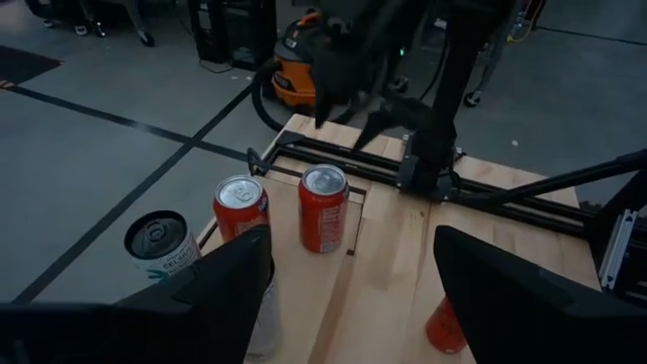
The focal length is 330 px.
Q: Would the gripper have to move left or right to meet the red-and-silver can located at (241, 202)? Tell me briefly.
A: Left.
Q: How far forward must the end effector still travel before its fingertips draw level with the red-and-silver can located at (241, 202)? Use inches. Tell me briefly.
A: About 9.3 in, forward only.
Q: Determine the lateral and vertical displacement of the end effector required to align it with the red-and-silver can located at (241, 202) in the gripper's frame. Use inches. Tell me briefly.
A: Shift 4.1 in to the left and 3.4 in down.
